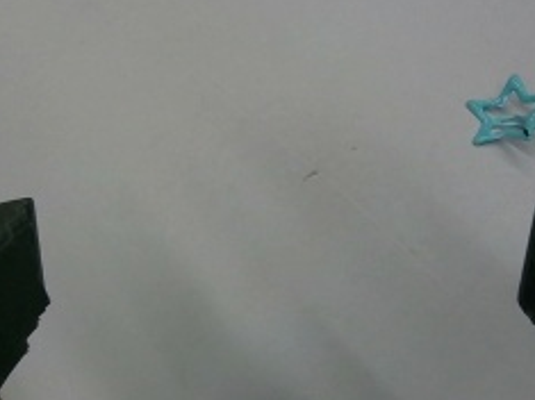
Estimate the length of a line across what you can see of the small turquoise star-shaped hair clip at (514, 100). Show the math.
Physical size ≈ 2.1 cm
Endpoints: (512, 78), (518, 137)
Size in the image = sqrt((518 - 512)^2 + (137 - 78)^2) = 59 px
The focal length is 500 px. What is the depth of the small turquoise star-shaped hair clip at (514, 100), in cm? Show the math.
Depth = focal length * physical size / size in the image = 500 * 2.1 / 59 = 17.8 cm
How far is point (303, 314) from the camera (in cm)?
14.9
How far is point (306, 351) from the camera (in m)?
0.14
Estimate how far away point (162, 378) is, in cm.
14.4
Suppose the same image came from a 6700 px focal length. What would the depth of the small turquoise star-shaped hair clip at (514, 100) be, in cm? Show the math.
Depth = focal length * physical size / size in the image = 6700 * 2.1 / 59 = 238.5 cm
